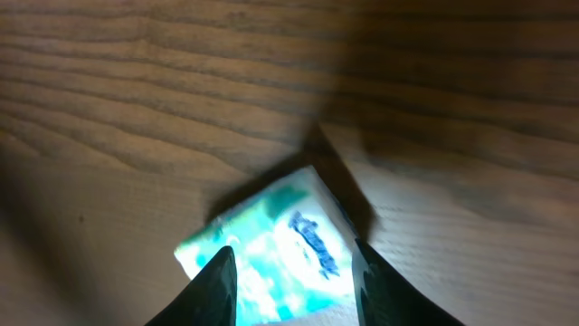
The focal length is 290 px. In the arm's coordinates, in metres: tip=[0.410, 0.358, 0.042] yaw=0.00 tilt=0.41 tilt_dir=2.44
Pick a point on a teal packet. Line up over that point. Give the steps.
Teal packet: at (286, 230)
Going straight down, the gripper lands at: (302, 244)
Error right in the picture ~ -0.007 m
Error up in the picture ~ 0.005 m
Picture right, in the arm's axes = (cos(yaw), sin(yaw)) = (cos(0.00), sin(0.00)) = (1.000, 0.000)
Picture up, in the arm's axes = (-sin(yaw), cos(yaw)) = (0.000, 1.000)
Move = error right * picture right + error up * picture up = -0.007 * (1.000, 0.000) + 0.005 * (0.000, 1.000) = (-0.007, 0.005) m
Goal = tip + move = (0.410, 0.358) + (-0.007, 0.005) = (0.403, 0.363) m
Distance to move = sqrt((-0.007)**2 + 0.005**2) = 0.009 m
Already lined up (within 0.02 m)? 0.009 < 0.02, so yes
